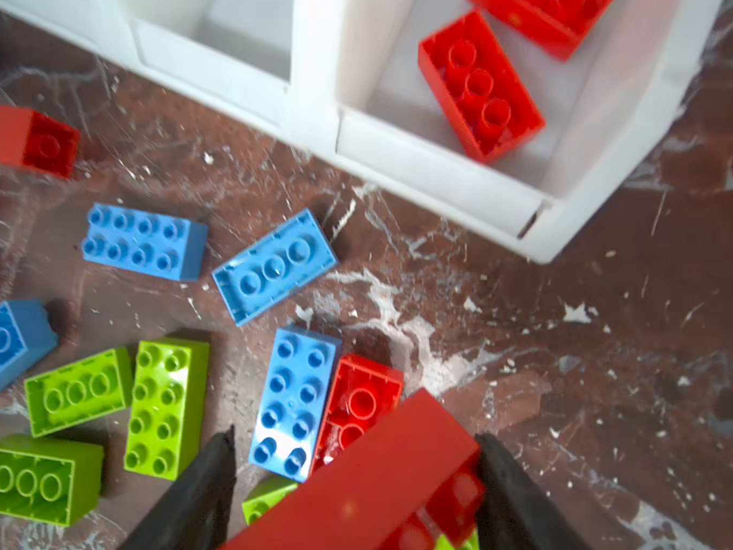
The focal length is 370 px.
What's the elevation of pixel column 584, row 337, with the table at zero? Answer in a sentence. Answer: It's 0.0 centimetres up.
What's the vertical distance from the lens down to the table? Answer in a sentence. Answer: It's 19.9 centimetres up.
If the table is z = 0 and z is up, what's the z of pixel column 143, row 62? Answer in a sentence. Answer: Its height is 3.6 centimetres.
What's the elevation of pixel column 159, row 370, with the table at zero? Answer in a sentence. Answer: Its height is 1.9 centimetres.
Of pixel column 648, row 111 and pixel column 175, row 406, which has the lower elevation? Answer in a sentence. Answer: It's pixel column 175, row 406.
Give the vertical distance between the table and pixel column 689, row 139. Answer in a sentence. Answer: Its height is 0.0 centimetres.
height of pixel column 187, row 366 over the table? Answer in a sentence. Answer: Its height is 1.9 centimetres.
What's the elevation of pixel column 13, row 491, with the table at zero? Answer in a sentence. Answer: Its height is 1.7 centimetres.
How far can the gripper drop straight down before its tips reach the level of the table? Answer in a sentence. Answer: The drop is 10.2 centimetres.
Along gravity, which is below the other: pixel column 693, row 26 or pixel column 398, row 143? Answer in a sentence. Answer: Pixel column 398, row 143 is lower.
